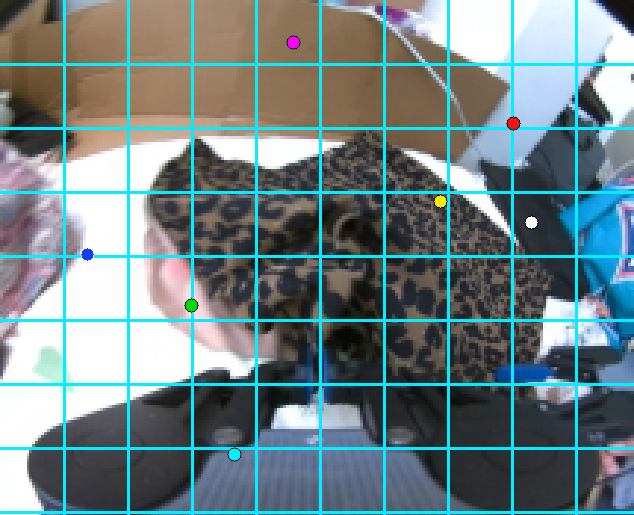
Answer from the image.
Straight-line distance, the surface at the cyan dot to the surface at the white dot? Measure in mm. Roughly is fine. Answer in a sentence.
A string stretched from the surface at the cyan dot to the surface at the white dot would measure 552 mm.

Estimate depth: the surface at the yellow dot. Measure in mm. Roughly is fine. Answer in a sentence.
From the lens, the surface at the yellow dot is about 389 mm away.

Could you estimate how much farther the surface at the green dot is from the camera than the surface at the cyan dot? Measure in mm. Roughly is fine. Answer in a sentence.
The distance from the camera to the surface at the green dot exceeds that to the surface at the cyan dot by 179 mm.

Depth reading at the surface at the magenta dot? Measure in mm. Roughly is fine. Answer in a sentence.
The depth of the surface at the magenta dot is 329 mm.

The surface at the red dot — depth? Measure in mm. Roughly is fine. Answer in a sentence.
The picture puts the surface at the red dot at a depth of 423 mm.

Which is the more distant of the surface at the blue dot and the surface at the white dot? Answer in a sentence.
Looking at the surface at the blue dot and the surface at the white dot, the one further back is the surface at the white dot.

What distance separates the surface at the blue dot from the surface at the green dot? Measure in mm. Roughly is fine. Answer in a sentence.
The distance from the surface at the blue dot to the surface at the green dot is 128 mm.

